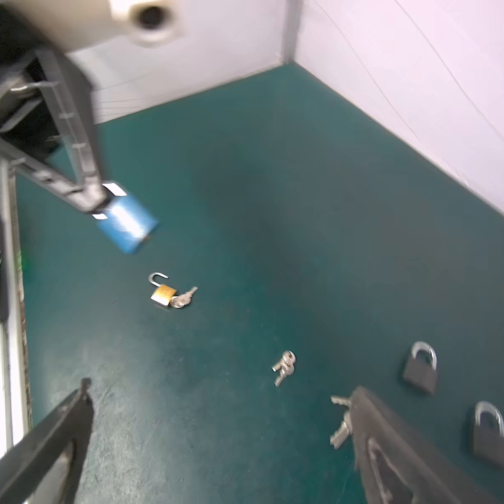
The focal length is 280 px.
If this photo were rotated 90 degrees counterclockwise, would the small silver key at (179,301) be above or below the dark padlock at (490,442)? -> below
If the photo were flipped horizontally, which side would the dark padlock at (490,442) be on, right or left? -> left
